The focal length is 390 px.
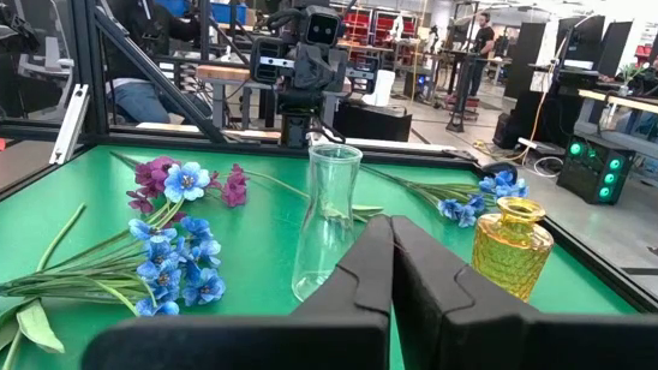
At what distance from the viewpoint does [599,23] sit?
10.852ft

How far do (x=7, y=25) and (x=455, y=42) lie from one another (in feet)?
16.090

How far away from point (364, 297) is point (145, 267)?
12.16 inches

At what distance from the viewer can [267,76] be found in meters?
0.554

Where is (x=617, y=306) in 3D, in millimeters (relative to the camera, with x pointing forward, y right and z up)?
(397, 304, -128)

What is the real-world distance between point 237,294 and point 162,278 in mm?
72

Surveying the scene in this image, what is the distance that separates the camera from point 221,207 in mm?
532

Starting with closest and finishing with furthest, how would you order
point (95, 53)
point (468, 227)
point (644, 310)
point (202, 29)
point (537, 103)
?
point (644, 310) → point (468, 227) → point (95, 53) → point (202, 29) → point (537, 103)

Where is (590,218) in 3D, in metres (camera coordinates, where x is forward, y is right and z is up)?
(2.703, 1.875, -0.237)

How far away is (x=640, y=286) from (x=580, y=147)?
3.288m

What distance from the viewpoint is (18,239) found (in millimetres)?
421

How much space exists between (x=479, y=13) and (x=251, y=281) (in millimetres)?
5334

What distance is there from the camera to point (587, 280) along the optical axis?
1.448 feet

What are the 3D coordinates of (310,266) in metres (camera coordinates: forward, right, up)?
(0.350, -0.016, -0.072)

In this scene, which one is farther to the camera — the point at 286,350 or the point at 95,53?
the point at 95,53

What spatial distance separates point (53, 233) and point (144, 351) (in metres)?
0.494

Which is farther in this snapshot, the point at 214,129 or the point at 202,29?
the point at 202,29

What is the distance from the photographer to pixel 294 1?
1.953ft

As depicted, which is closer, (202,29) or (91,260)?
(91,260)

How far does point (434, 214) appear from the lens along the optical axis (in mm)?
571

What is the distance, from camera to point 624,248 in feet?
7.600

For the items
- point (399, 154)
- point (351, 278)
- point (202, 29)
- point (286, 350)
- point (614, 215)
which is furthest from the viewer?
point (614, 215)

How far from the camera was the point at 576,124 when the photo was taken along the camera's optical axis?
3.440m
